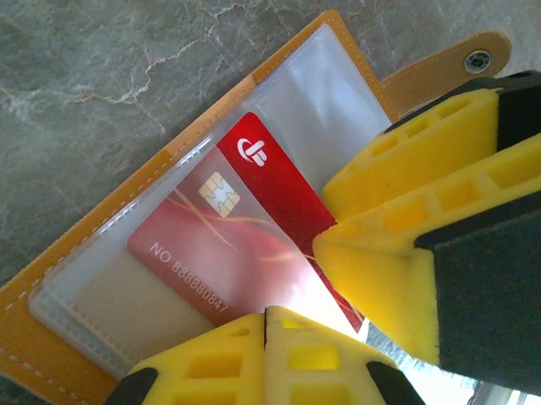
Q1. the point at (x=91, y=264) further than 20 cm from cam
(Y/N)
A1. N.

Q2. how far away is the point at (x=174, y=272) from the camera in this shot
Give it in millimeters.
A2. About 82 mm.

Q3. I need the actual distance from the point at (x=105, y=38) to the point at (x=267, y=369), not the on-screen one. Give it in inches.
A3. About 3.7 in.

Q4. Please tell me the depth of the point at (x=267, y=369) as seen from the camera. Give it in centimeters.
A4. About 6.1 cm.

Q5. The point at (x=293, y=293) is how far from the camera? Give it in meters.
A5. About 0.102 m.

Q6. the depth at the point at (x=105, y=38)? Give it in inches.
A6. About 3.6 in.

